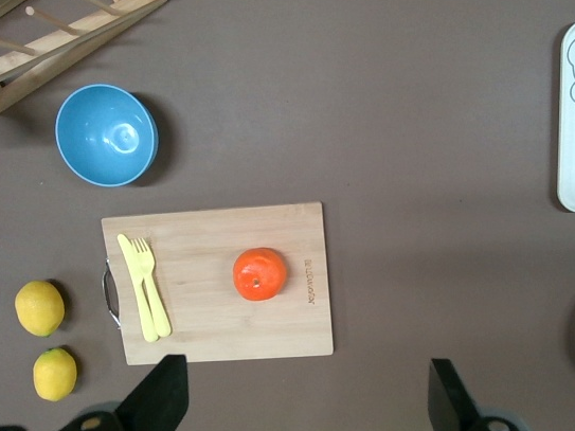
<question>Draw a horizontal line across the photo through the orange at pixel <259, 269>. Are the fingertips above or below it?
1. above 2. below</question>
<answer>2.</answer>
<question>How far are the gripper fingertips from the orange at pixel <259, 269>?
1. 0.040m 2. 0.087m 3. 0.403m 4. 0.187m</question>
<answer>3.</answer>
